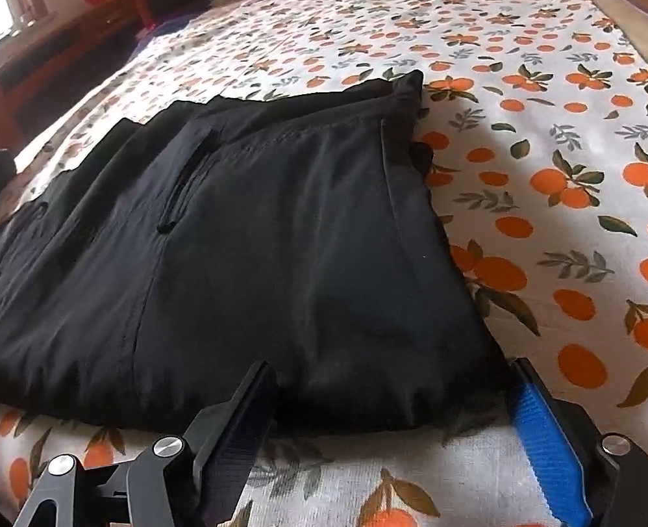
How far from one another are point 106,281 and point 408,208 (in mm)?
159

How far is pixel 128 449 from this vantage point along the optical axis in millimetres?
153

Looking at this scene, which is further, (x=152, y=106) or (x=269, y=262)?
(x=152, y=106)

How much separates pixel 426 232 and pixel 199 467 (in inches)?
3.82

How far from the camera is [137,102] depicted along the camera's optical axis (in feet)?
1.963

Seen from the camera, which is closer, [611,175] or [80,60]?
[611,175]

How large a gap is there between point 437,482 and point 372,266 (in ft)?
0.235

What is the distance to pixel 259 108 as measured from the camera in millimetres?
259

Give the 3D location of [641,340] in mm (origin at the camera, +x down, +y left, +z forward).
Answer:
(32, -125, 120)

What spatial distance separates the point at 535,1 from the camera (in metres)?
0.496

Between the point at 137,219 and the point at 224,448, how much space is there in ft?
0.617

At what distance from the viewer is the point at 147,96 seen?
602 mm

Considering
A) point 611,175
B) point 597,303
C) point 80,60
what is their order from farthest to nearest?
point 80,60 > point 611,175 > point 597,303

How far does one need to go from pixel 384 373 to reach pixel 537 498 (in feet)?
0.194

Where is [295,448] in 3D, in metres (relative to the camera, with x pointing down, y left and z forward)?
(0.067, 0.012, 0.135)

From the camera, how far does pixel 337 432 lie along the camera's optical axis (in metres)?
0.121

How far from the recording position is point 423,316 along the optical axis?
0.111 meters

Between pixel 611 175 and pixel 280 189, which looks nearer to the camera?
pixel 280 189

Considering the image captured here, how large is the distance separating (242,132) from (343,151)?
0.093 meters

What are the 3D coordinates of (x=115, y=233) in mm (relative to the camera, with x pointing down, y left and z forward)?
(-18, 134, 229)

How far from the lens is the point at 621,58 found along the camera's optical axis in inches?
11.45

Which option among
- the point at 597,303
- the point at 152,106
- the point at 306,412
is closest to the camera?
the point at 306,412

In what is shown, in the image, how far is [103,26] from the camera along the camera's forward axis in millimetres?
1396
